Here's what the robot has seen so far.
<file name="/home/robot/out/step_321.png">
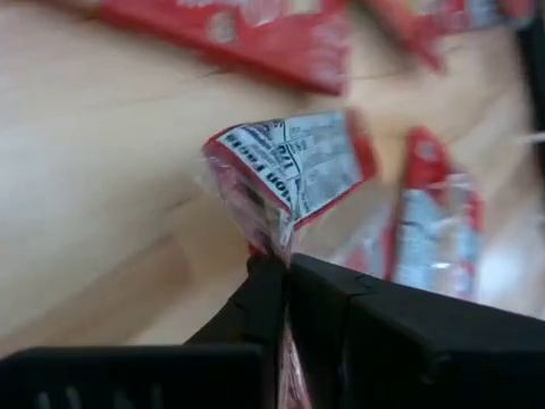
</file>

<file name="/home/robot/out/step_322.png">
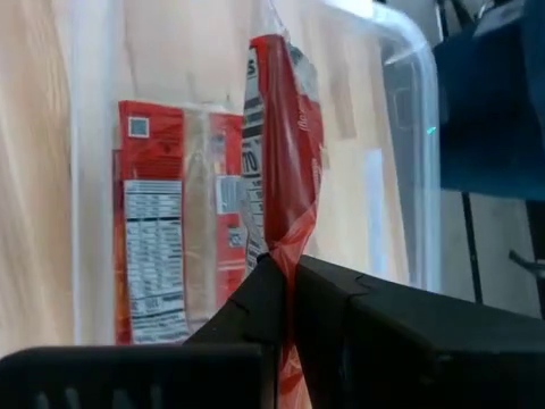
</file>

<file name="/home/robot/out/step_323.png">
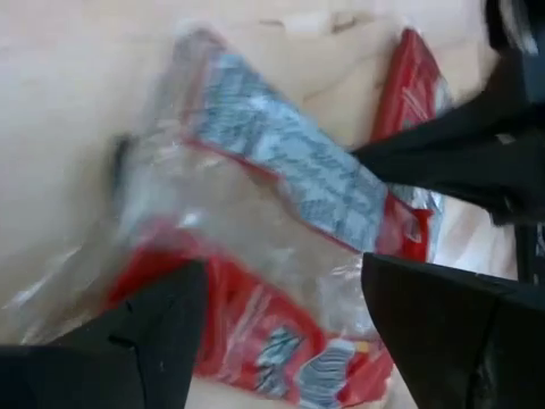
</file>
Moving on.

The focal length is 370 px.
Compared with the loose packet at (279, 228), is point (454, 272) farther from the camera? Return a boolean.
False

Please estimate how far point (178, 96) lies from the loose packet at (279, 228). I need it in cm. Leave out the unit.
5.9

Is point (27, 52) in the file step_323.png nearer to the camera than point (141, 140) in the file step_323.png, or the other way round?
point (27, 52) in the file step_323.png

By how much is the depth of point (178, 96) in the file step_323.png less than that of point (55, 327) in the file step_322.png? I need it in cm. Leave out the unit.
11.2

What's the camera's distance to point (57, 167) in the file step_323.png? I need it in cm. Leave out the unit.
9.3

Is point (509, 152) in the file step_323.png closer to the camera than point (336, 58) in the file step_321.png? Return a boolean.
True

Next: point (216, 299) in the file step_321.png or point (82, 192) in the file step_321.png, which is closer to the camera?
point (82, 192) in the file step_321.png

